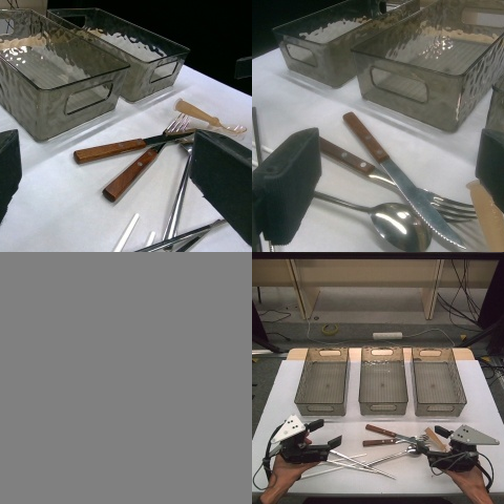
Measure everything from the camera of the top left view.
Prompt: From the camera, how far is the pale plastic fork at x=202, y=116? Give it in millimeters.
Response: 381

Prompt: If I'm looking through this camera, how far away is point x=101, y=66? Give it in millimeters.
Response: 360

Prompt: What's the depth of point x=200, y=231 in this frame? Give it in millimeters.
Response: 241

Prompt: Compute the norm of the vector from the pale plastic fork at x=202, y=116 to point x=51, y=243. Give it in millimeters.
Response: 289

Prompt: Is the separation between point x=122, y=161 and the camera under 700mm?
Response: Yes

